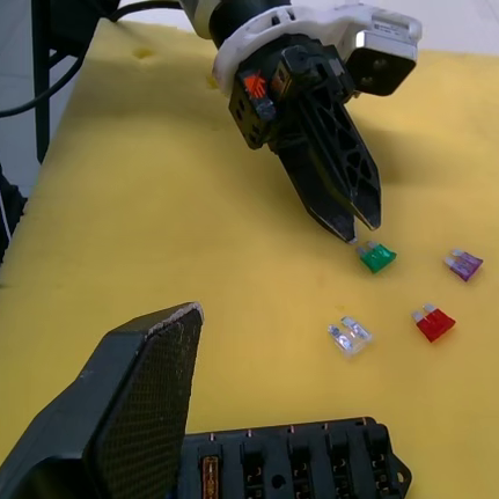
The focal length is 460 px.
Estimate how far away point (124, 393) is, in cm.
6.4
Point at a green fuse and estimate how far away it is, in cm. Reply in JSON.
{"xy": [376, 257], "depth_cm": 25.5}
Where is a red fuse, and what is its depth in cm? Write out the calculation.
Pixel: (435, 323)
Edges: (424, 309), (444, 334)
Size in pixels = √((444 − 424)² + (334 − 309)²) = 32 px
True size ≈ 1.7 cm
Depth = focal length × true size / size in pixels = 460 × 1.7 / 32 = 24.4 cm
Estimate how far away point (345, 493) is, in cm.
16.8
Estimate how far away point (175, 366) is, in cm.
8.6
